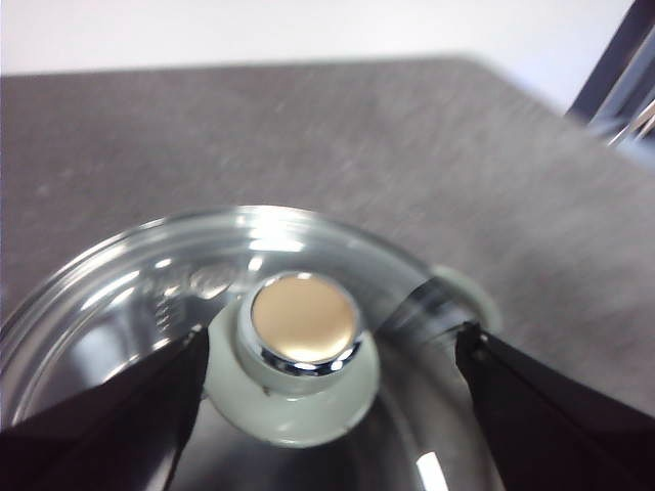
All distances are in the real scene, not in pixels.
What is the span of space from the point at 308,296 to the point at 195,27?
0.556m

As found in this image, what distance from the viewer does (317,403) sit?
171 mm

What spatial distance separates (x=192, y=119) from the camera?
0.572m

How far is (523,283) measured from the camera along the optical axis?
0.499 meters

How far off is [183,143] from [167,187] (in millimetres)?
82

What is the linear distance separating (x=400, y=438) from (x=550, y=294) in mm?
285

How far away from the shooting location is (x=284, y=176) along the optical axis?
0.534 m

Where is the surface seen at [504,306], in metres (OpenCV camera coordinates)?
(0.170, 0.061, 0.468)

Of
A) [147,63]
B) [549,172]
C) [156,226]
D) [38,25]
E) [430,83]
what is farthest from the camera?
[430,83]

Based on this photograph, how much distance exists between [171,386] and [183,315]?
173mm

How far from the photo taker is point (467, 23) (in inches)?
35.83

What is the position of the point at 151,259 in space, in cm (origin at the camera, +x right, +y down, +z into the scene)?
(-9.9, 0.7, 25.2)

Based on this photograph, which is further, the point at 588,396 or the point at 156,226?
the point at 156,226

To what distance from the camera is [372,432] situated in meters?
0.299

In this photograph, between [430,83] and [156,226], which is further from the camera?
[430,83]

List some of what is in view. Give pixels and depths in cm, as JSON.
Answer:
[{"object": "knob", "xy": [302, 339], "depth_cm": 16.3}]

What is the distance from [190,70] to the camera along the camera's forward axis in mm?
656

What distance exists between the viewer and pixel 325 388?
0.171 metres
